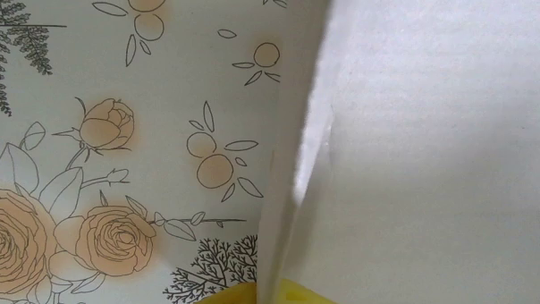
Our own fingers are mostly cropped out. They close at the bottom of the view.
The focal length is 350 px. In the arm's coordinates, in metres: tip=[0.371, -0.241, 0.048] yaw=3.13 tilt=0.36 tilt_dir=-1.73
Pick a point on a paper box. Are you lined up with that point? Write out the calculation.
Paper box: pixel (433, 136)
Spot straight below the gripper: (258, 264)
Error right in the picture ≈ 0.060 m
Error up in the picture ≈ 0.043 m
Picture right, in the arm's axes = (cos(yaw), sin(yaw)) = (cos(3.13), sin(3.13)) = (-1.000, 0.012)
Picture up, in the arm's axes = (-sin(yaw), cos(yaw)) = (-0.012, -1.000)
Move = error right · picture right + error up · picture up = 0.060 · (-1.000, 0.012) + 0.043 · (-0.012, -1.000) = (-0.061, -0.042) m
New position = tip + move = (0.371, -0.241) + (-0.061, -0.042) = (0.310, -0.283) m
Distance to move = √((-0.061)² + (-0.042)²) = 0.074 m
Lined up (within 0.02 m)? 0.074 ≥ 0.02, so no
